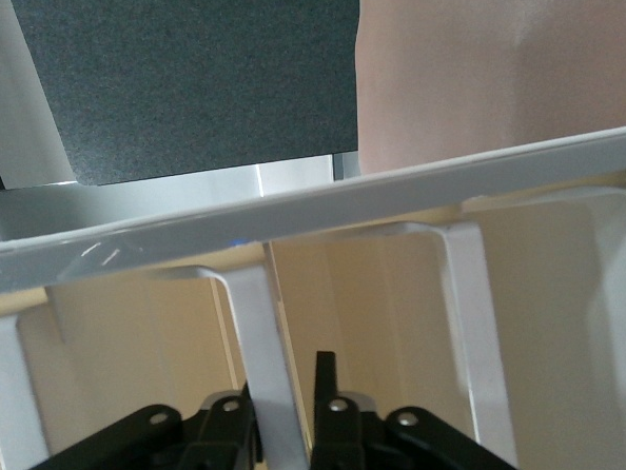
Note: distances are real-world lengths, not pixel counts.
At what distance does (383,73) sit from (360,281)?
12.64 inches

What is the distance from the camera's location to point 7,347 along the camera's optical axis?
10.9 cm

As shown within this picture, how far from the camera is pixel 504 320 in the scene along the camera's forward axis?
0.623ft

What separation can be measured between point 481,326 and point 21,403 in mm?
132

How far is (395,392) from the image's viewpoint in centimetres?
18.3

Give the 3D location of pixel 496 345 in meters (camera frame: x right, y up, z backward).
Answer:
(0.058, -0.034, -0.126)

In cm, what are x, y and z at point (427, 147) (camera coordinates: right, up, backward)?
(10.1, 7.8, -35.8)

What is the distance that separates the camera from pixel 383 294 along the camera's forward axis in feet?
0.582

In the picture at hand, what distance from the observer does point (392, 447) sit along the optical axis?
108 mm

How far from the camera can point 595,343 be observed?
167 millimetres

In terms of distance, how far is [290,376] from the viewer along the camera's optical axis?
122mm

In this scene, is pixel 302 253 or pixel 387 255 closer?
pixel 387 255

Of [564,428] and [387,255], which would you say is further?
[564,428]

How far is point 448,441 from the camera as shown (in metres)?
0.101

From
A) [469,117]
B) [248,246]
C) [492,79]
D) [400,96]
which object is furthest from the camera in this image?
[400,96]

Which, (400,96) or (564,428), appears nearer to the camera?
(564,428)

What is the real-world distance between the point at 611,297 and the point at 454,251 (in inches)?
3.12

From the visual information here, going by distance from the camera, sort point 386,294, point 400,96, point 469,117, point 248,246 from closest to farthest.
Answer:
point 248,246 < point 386,294 < point 469,117 < point 400,96

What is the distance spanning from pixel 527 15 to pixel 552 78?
1.57 inches

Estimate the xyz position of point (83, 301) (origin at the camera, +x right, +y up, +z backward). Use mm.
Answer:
(-77, -22, -138)

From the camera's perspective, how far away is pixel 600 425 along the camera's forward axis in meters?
0.174

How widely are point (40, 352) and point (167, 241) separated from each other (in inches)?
1.97

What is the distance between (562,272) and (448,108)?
0.181m
